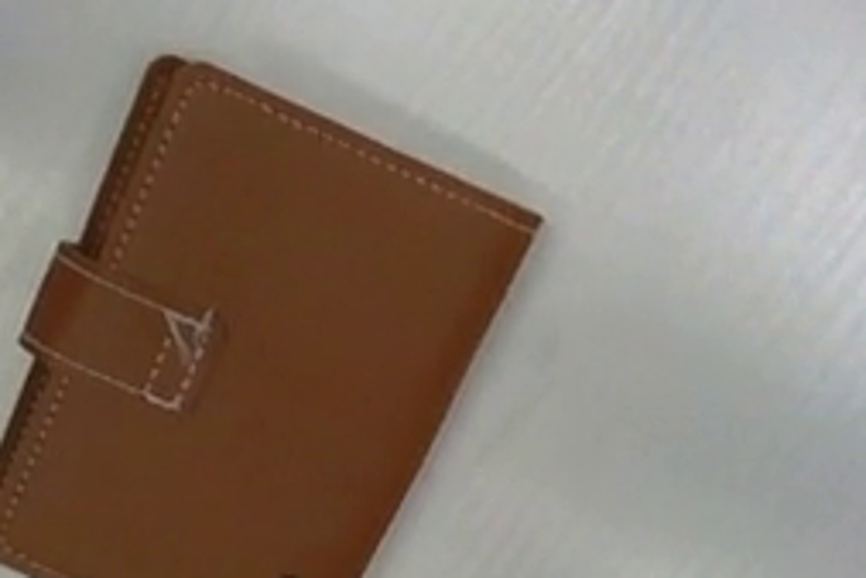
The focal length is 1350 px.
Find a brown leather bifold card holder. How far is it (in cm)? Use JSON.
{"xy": [251, 340], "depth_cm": 25.7}
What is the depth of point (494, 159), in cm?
25.7
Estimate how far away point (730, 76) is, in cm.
24.6
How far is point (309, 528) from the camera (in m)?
0.264
